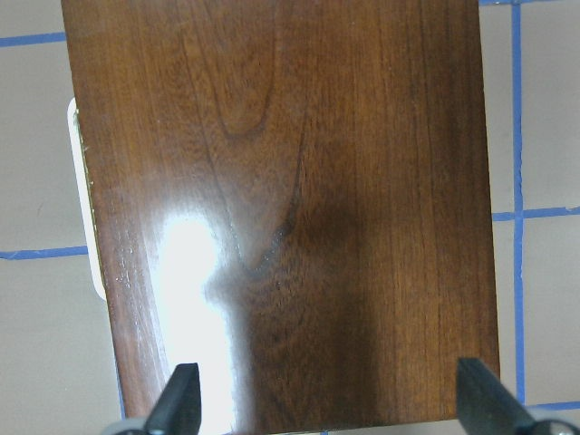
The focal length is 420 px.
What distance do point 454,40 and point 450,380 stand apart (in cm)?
22.5

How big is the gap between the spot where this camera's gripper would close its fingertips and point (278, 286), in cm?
12.2

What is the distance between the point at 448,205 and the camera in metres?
0.28

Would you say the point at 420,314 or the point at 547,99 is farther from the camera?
the point at 547,99

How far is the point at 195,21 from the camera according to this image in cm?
26.4

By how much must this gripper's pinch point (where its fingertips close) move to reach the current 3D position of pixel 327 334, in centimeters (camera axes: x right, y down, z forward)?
(1.1, 2.1, 12.3)

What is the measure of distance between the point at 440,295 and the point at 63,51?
18.59 inches

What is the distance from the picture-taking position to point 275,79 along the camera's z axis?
10.52 inches

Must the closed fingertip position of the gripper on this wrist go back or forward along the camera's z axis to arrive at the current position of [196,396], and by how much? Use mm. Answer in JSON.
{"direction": "back", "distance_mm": 20}

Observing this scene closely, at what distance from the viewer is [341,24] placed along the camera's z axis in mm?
265

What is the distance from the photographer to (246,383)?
0.29 m

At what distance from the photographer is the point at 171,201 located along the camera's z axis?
10.80 inches

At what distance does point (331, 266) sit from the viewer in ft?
0.91

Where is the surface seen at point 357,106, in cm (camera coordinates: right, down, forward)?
(4.1, -7.1, 26.9)

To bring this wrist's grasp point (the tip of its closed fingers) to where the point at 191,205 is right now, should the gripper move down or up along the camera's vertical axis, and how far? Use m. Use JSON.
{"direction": "up", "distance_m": 0.066}

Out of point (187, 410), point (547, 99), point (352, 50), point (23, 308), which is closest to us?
point (187, 410)

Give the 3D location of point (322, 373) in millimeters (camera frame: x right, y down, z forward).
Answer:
(19, 107, 286)

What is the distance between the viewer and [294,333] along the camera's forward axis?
0.928ft

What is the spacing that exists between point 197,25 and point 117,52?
5.3 cm

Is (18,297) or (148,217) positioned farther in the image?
(18,297)

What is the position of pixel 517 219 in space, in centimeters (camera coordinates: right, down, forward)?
(25.9, 0.3, 48.6)

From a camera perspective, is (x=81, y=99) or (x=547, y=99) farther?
(x=547, y=99)

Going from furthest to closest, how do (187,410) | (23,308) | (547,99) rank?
1. (23,308)
2. (547,99)
3. (187,410)

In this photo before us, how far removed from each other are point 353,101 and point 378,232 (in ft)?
0.28

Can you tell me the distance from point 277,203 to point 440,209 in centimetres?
10.7

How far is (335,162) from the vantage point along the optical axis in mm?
272

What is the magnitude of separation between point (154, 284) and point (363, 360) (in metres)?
0.15
